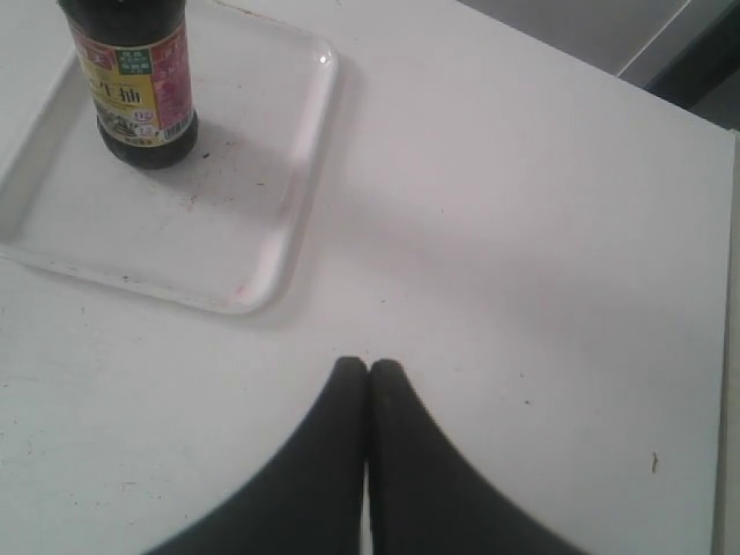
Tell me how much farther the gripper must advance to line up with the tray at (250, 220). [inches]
Approximately 12.3 inches.

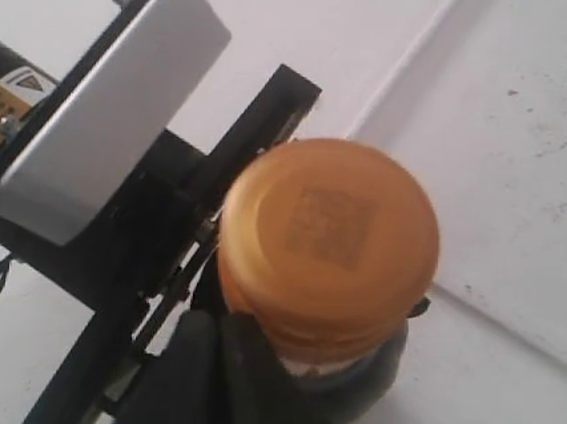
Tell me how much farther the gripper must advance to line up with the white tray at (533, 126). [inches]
Approximately 11.0 inches.

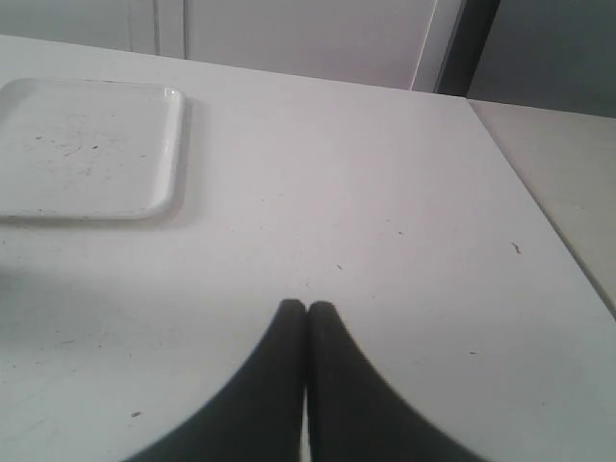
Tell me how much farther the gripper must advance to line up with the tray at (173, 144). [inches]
Approximately 15.4 inches.

